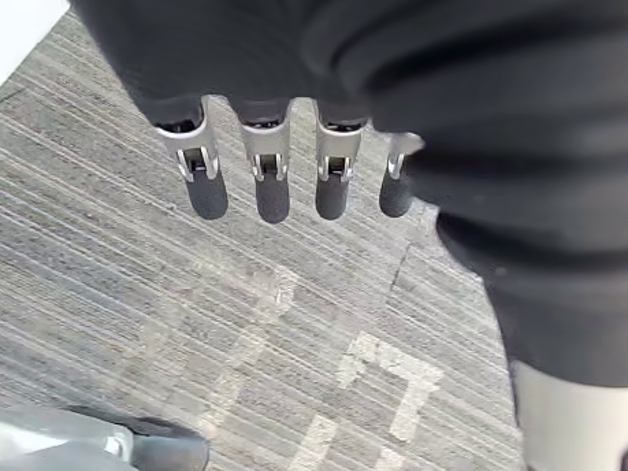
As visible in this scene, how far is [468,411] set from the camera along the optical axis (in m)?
0.632

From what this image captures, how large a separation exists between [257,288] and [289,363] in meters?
0.115

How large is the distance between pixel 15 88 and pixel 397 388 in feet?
2.276

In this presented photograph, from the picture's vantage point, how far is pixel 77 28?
64.1 cm

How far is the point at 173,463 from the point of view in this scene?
523 mm

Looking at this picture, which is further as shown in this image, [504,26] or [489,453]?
[489,453]

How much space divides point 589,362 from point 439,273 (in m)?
0.626

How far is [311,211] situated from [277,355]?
8.62 inches

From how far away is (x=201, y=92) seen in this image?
9.6 cm

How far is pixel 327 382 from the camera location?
23.18 inches

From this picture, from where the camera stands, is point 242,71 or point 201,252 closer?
point 242,71

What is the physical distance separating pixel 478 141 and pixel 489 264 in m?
0.019

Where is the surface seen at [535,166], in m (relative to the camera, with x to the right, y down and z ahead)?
(0.030, -0.009, 0.055)

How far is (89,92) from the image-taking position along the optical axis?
63.0 centimetres

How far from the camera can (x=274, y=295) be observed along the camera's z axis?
598mm

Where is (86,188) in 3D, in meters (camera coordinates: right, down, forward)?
(-0.312, -0.064, 0.591)

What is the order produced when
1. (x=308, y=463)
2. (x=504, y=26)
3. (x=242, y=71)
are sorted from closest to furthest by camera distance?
(x=504, y=26), (x=242, y=71), (x=308, y=463)

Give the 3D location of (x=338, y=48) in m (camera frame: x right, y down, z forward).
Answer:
(0.004, -0.030, 0.069)

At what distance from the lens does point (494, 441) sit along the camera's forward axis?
63.2cm

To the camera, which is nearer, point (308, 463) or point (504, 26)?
point (504, 26)

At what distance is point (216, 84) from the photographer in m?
0.092

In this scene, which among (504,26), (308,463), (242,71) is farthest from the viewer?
(308,463)

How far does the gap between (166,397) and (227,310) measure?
13.4 cm
